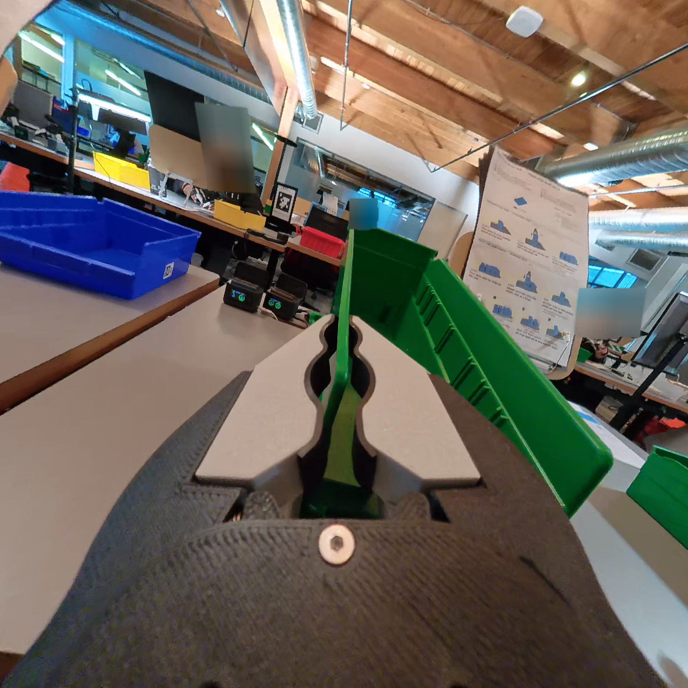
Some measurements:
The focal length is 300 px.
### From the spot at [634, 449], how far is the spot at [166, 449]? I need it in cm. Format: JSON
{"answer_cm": 112.2}

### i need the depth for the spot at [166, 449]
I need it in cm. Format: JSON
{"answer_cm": 7.0}

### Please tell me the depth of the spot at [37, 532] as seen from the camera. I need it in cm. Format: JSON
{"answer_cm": 19.2}

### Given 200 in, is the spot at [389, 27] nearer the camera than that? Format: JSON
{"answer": true}

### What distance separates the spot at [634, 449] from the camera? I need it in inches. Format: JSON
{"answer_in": 31.5}

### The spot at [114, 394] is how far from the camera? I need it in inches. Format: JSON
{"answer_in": 12.5}

